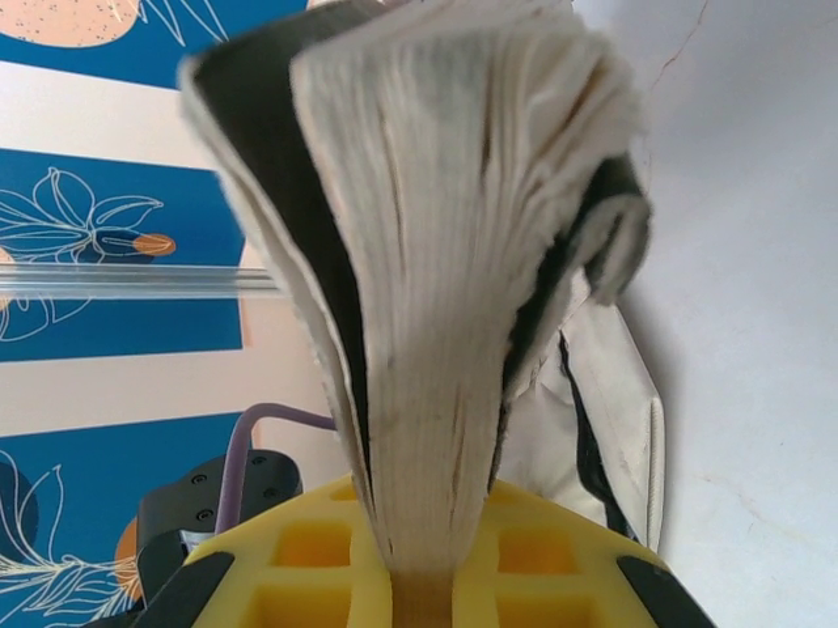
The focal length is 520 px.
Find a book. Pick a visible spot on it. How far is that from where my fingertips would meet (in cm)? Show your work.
Where the fingertips would meet: at (423, 497), depth: about 9.4 cm
Book: at (426, 170), depth: about 5.0 cm
Forward = object depth - fingertip depth = 5.0 - 9.4 = -4.4 cm
Right of the fingertips: about 0.0 cm
Down from the fingertips: about -4.8 cm
Straight-line distance = sqrt(forward^2 + right^2 + down^2) = sqrt((-4.4)^2 + 0.0^2 + (-4.8)^2) = 6.5 cm
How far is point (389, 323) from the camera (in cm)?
5.5
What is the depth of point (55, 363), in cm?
74.5
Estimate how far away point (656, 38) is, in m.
0.30
